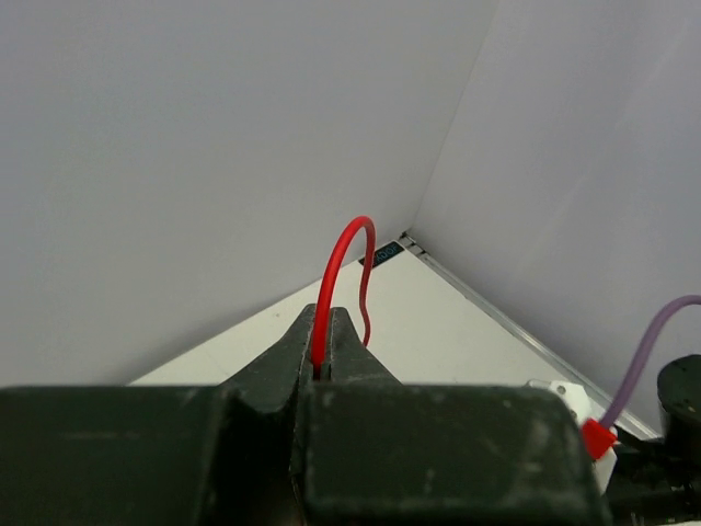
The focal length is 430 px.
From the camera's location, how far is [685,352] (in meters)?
0.649

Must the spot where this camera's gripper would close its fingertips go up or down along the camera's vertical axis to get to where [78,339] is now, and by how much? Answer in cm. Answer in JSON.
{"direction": "down", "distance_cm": 6.9}

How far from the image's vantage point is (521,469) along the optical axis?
0.100 feet

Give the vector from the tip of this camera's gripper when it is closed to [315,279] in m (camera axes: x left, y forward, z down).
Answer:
(0.044, 0.655, 0.007)

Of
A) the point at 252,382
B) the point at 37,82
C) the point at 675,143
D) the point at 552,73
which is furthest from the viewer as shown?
the point at 552,73

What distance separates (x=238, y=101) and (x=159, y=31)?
10.8 centimetres

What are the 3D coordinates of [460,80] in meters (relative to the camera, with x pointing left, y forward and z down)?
(-0.197, 0.712, -0.311)

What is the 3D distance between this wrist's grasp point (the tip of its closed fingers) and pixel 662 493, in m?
0.316

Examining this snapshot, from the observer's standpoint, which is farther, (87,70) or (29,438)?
(87,70)

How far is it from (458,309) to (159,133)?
23.52 inches

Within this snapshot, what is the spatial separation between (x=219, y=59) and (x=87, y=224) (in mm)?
207

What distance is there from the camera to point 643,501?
306 millimetres

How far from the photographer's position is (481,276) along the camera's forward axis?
86.9 cm

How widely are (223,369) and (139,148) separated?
35.6 centimetres

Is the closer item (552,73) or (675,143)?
(675,143)

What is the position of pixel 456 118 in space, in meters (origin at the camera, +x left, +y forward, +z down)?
(-0.206, 0.773, -0.268)

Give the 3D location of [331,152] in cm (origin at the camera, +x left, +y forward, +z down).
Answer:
(1.5, 60.8, -16.2)

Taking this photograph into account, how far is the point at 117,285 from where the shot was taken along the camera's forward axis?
0.498 metres

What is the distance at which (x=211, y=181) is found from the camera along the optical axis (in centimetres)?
49.7

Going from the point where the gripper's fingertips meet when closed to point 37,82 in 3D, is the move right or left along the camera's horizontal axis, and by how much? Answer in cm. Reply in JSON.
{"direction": "left", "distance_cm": 22.6}

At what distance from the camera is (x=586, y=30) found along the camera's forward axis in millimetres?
580

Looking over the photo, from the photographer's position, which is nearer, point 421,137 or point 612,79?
point 612,79

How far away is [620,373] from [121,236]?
796 mm

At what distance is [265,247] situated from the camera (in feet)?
2.105

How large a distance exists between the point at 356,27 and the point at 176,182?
272 millimetres

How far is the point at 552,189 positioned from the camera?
698 mm

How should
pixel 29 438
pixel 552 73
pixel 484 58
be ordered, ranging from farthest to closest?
1. pixel 484 58
2. pixel 552 73
3. pixel 29 438
